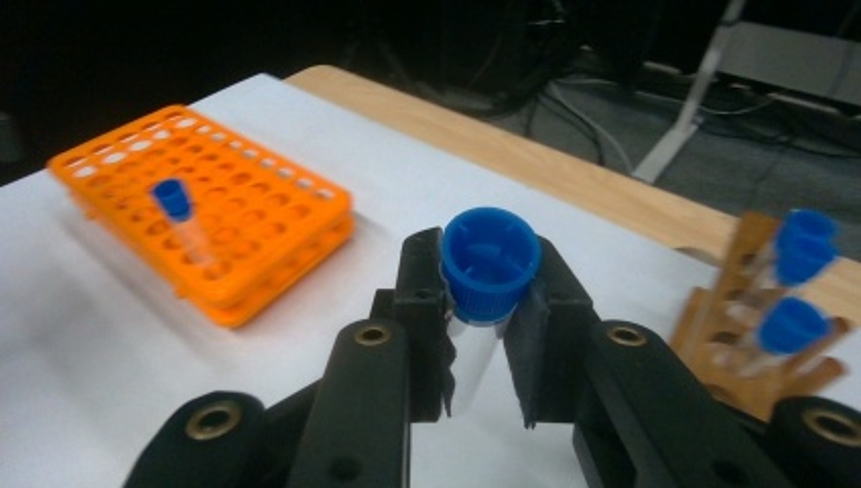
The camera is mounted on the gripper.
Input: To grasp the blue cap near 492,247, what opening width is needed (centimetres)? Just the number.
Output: 1.8
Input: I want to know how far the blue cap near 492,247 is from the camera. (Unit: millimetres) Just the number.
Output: 87
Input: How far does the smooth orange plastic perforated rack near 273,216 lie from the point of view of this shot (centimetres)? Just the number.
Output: 31.0
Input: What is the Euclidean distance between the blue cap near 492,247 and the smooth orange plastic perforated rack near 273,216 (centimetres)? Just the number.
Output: 25.5
